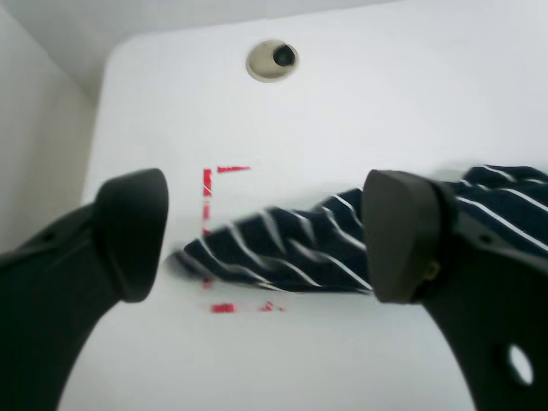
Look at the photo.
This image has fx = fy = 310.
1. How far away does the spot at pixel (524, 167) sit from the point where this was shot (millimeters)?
304
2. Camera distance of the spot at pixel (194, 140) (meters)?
0.364
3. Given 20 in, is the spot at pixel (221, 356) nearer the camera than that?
yes
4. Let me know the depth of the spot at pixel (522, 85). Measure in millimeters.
339
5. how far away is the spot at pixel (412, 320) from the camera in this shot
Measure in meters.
0.275
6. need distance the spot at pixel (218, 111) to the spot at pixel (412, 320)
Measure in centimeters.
30.5
